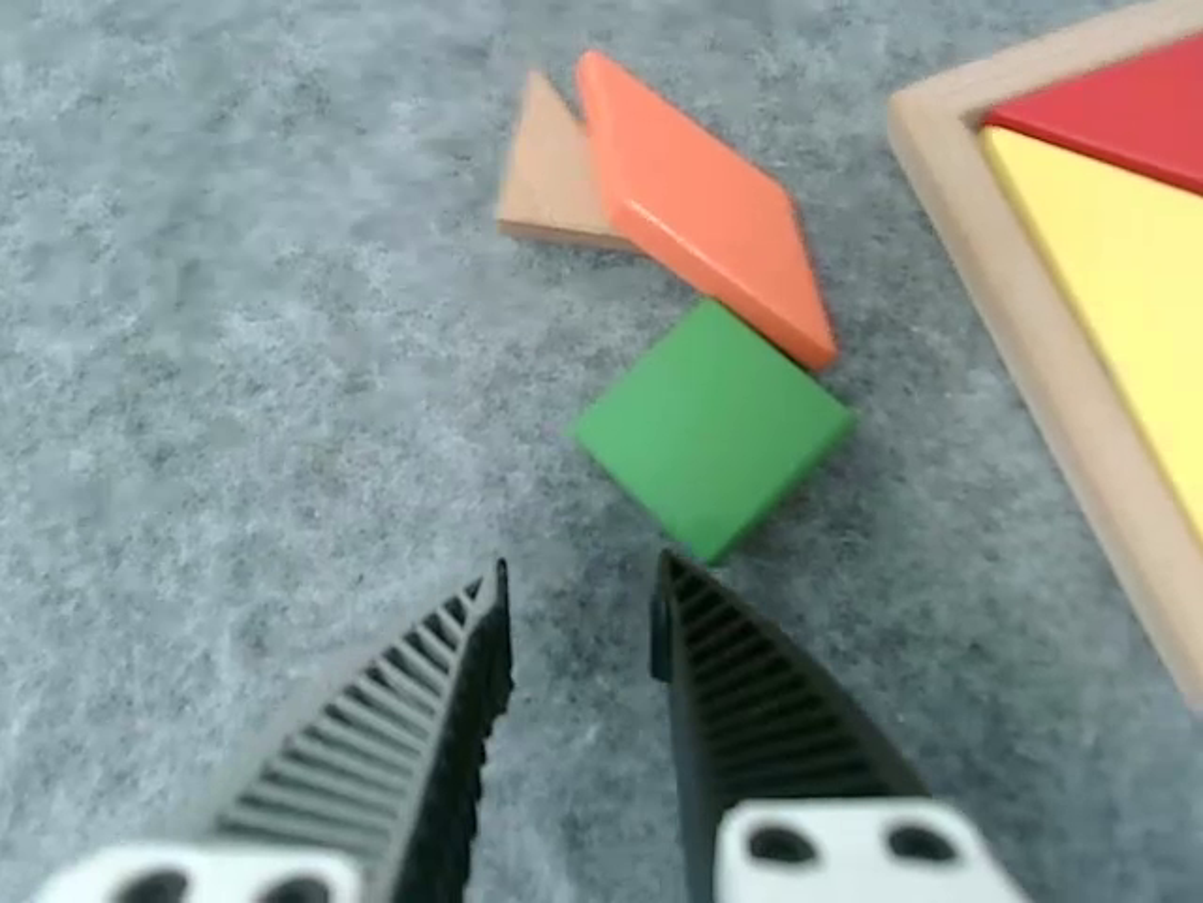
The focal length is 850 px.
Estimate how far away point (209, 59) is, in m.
0.183
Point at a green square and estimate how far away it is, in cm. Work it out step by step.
Location: (711, 427)
Endpoints: (637, 501), (782, 356)
Apparent size = sqrt((782 - 637)^2 + (501 - 356)^2) = 205 px
Physical size ≈ 3.4 cm
Distance from the camera = focal length * physical size / apparent size = 850 * 3.4 / 205 = 14.1 cm
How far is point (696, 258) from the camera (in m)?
0.146
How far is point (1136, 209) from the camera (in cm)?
14.1
